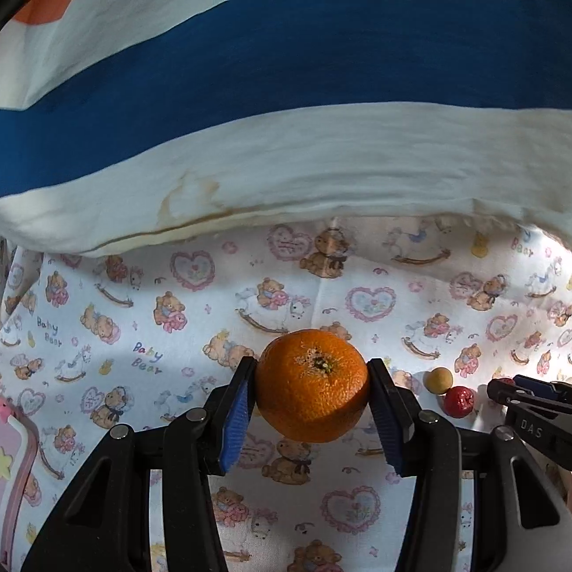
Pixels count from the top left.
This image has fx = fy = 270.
Since the bear-print cloth at (179,308) won't move, the orange mandarin must go to the left in the image to meet it.
Distance to the camera of the bear-print cloth at (179,308), compared with the orange mandarin: farther.
